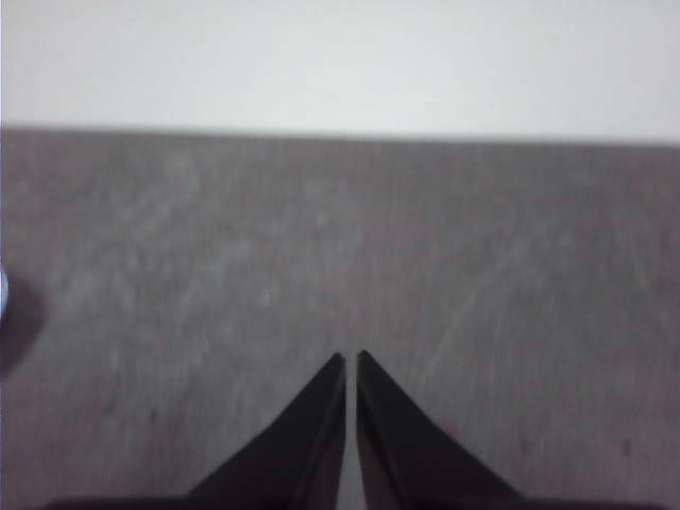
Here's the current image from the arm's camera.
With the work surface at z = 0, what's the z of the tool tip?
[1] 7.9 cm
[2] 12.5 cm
[2]
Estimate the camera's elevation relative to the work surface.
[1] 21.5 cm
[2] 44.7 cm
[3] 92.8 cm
[1]
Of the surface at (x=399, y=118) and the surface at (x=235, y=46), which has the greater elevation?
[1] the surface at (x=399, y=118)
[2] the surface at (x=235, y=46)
[2]
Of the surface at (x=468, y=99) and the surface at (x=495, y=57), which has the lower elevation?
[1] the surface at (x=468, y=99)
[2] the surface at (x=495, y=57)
[1]
